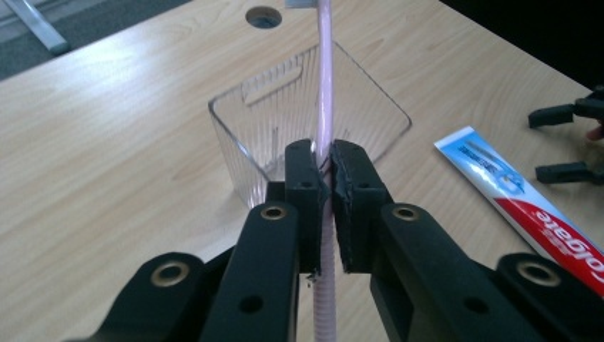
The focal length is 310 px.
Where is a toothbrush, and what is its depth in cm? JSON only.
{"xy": [324, 295], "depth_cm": 9.8}
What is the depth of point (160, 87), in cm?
33.9
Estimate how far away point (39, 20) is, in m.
1.165
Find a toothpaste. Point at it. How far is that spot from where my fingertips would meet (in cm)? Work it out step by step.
Where the fingertips would meet: at (329, 176), depth ≈ 11.2 cm
Toothpaste: at (547, 231), depth ≈ 27.1 cm
Forward = object depth − fingertip depth = 27.1 − 11.2 = 15.9 cm
Right of the fingertips ≈ 20.8 cm
Down from the fingertips ≈ 5.1 cm
Total distance = √(forward² + right² + down²) = √(15.9² + 20.8² + 5.1²) = 26.7 cm
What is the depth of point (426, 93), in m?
0.380
